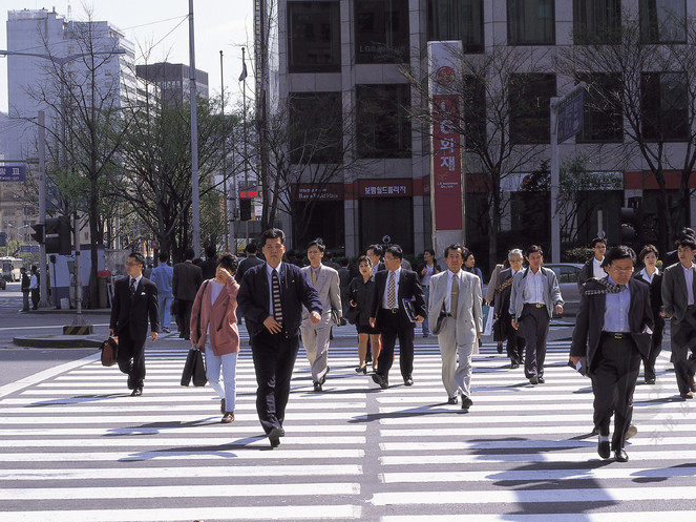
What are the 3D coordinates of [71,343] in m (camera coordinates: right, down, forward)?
(-5.70, 1.71, 24.13)

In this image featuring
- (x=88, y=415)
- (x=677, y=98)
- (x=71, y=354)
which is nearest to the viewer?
(x=88, y=415)

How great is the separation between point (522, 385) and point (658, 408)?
2811 mm

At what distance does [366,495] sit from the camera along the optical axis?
8380mm

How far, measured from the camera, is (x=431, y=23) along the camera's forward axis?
152ft

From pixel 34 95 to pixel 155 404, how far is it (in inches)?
1380

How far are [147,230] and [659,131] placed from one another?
46667 millimetres

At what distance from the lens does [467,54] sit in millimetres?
42097

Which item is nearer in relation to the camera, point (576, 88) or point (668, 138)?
point (576, 88)

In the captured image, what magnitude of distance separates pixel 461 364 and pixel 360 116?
117 ft

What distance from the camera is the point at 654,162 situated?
45434 mm

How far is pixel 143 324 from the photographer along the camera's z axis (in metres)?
15.0

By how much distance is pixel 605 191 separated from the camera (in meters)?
45.7

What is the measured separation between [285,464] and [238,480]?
2.60ft

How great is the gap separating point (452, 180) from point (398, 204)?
1532cm

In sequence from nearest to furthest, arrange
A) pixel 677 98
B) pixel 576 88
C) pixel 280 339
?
pixel 280 339, pixel 576 88, pixel 677 98

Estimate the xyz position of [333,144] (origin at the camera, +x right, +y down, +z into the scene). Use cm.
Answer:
(-58, -463, 4658)

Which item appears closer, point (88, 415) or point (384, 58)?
point (88, 415)

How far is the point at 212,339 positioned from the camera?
1205 cm

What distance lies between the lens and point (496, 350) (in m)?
22.4

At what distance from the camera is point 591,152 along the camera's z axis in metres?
45.1

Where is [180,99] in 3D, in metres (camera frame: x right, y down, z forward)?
(-6.84, -6.58, 47.79)
